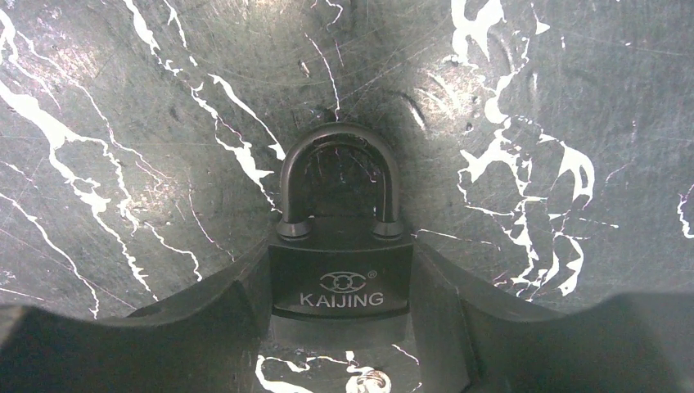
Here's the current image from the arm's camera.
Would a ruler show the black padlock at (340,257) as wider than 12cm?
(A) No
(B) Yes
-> A
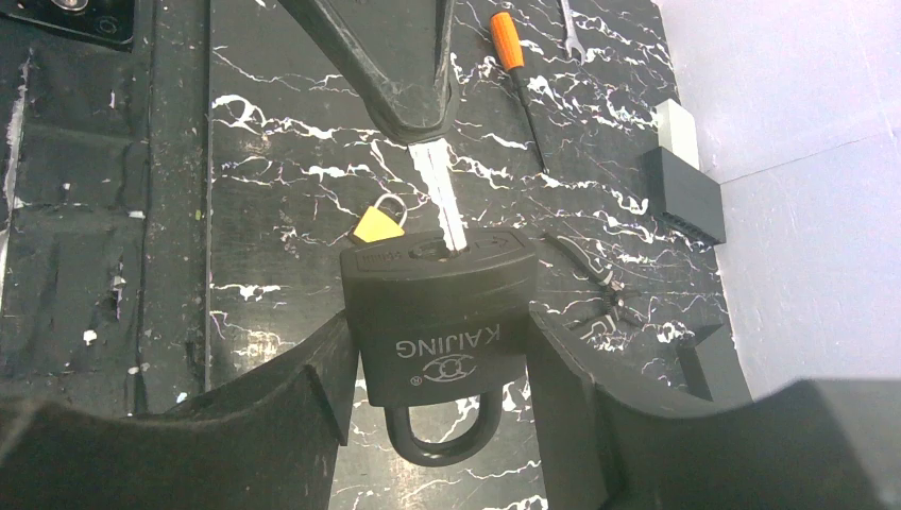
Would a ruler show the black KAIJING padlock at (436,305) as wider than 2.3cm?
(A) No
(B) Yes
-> B
